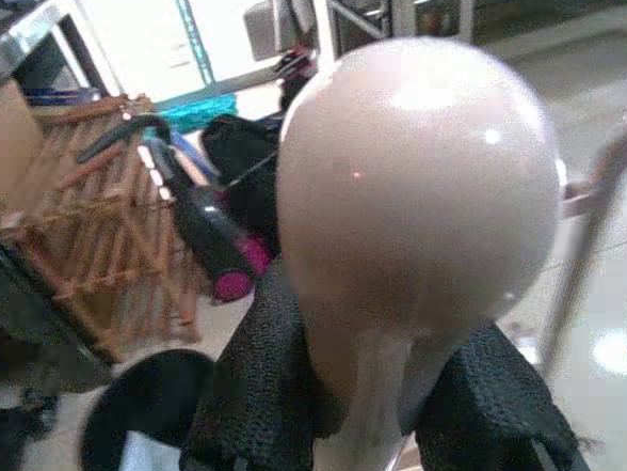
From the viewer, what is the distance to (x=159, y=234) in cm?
96.9

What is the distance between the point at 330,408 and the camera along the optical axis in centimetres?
6.6

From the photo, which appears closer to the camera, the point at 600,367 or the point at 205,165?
the point at 600,367

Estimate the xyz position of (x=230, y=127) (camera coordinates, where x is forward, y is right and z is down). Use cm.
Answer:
(109.4, -20.6, -26.9)

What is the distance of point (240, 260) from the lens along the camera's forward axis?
1.05 m

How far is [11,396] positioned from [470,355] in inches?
46.54

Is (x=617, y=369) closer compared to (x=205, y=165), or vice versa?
(x=617, y=369)

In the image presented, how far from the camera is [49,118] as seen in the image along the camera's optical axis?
44.02 inches

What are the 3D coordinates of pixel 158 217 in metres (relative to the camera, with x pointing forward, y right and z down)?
(1.007, -0.357, -0.041)

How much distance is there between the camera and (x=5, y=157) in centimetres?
89.7

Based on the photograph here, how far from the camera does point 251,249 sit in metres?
1.06

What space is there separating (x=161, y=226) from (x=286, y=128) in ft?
3.25

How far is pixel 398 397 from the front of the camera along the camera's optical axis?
60 millimetres

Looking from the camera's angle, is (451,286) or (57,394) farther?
(57,394)

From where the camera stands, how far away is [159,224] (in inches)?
39.18

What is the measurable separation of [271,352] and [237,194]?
973 millimetres

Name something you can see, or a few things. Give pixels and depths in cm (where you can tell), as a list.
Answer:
- black bin (146, 424)
- broom handle (417, 190): 5.0 cm

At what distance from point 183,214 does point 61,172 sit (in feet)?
0.83
